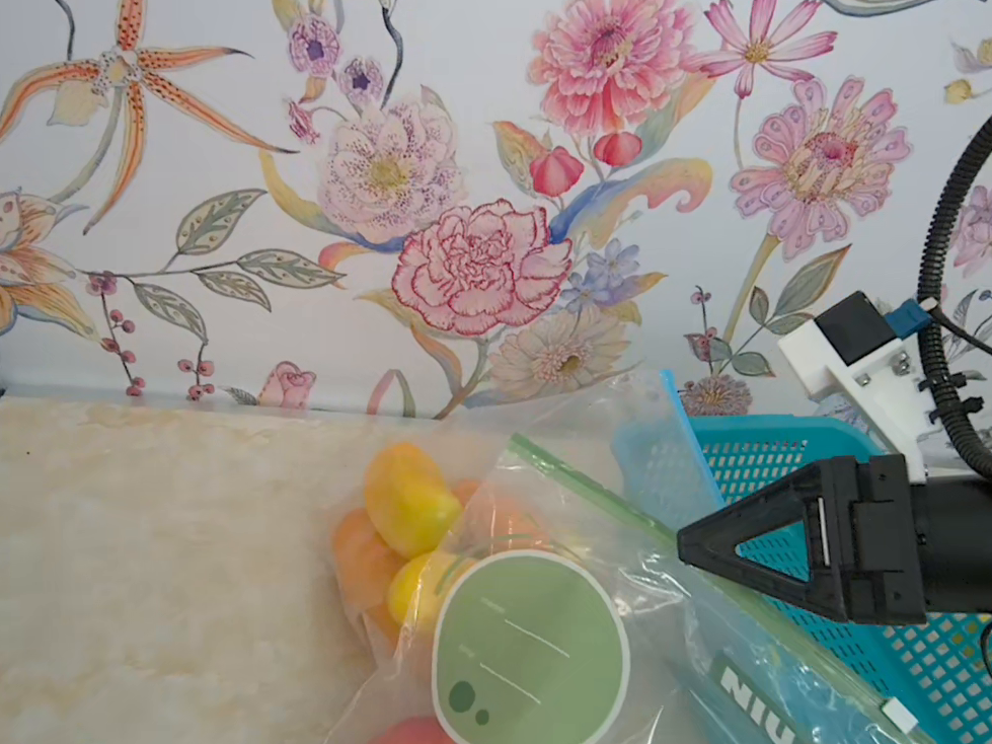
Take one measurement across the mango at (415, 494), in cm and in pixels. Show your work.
Physical size ≈ 5.5 cm
Opposite edges: (372, 521), (443, 478)
Size in the image = √((443 - 372)² + (521 - 478)²) = 83 px
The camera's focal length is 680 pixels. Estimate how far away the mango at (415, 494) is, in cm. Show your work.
Distance = focal length · physical size / size in the image = 680 · 5.5 / 83 = 45.1 cm
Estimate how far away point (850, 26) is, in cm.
52.2
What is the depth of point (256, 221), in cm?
55.2
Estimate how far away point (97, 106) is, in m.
0.490
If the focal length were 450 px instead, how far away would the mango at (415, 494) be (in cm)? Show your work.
Distance = focal length · physical size / size in the image = 450 · 5.5 / 83 = 29.8 cm
